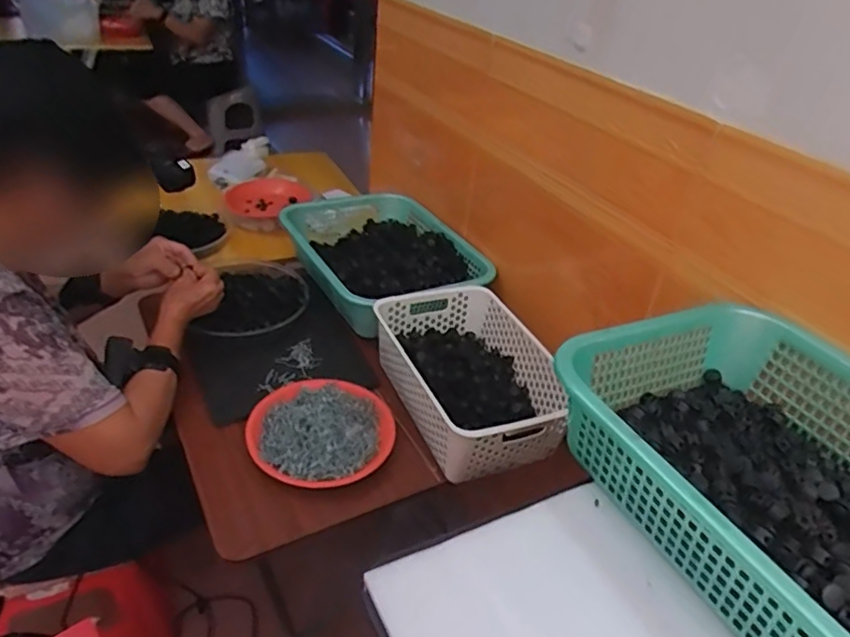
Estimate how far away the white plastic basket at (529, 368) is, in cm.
89.5
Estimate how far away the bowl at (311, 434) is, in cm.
81.5
